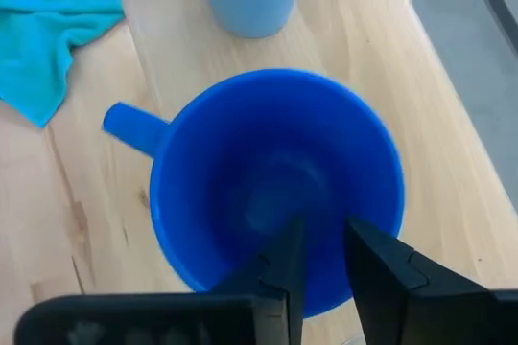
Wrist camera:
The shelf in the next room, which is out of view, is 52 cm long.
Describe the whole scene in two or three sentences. A deep blue, round container with a handle sits on a light wooden surface, with black gripper fingers reaching in from the bottom of the picture. A teal cloth lies in the top left corner, and part of a lighter blue object shows at the top edge. A grey area is visible past the edge of the wood on the right.
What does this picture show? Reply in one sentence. It shows a black gripper over a blue mug-like container on a wooden surface, with a teal cloth nearby.
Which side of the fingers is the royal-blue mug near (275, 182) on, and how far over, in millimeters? left: 23
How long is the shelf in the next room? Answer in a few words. 52 cm
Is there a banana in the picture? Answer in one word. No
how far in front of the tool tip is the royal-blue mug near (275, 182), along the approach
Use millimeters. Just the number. 46
